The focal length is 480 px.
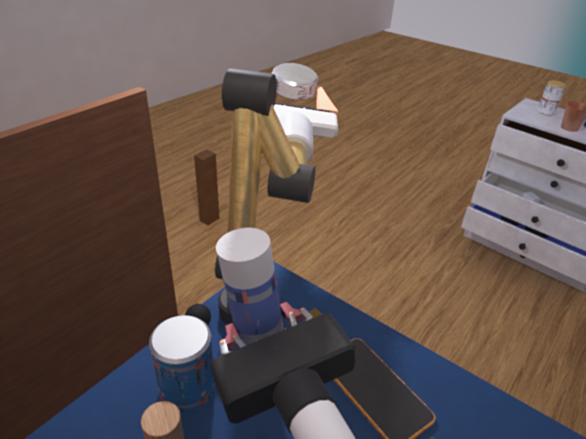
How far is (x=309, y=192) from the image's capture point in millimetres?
665

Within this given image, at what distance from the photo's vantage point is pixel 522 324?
181.8 cm

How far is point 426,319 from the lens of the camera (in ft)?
5.95

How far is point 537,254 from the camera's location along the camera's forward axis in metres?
1.90

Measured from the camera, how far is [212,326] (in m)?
0.74

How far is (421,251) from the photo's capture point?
2.14 meters

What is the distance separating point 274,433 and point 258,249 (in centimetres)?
25.5

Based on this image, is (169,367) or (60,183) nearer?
(169,367)

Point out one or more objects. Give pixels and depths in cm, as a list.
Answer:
- phone [384, 397]: 64.6 cm
- can [183, 362]: 56.0 cm
- bottle [250, 283]: 52.3 cm

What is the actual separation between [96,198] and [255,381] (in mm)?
568

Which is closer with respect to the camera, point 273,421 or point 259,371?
point 259,371

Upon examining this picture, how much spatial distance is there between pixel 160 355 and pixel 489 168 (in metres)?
1.78

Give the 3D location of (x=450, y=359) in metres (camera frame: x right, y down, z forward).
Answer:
(0.550, 0.490, 1.670)

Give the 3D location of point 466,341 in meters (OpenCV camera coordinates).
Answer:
(0.629, 0.443, 1.738)

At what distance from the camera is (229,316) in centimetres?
72.7

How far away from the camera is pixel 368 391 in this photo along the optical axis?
651mm

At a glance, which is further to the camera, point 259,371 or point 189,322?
point 189,322

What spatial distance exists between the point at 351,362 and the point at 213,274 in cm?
148.2
